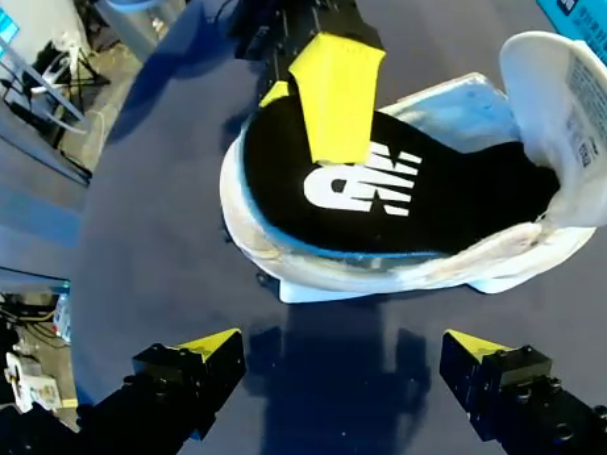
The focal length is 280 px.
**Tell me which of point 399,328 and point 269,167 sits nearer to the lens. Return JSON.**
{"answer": "point 269,167"}

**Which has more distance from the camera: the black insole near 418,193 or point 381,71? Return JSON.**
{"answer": "point 381,71"}

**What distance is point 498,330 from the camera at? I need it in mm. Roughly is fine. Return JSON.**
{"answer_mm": 165}

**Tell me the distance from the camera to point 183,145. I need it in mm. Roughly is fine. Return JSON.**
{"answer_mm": 243}

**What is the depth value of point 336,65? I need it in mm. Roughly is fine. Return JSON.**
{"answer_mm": 70}

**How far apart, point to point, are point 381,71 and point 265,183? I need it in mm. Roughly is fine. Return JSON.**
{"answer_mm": 228}

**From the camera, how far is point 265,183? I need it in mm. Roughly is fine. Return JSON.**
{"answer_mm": 76}

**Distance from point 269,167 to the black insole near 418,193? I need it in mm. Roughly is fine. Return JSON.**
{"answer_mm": 58}

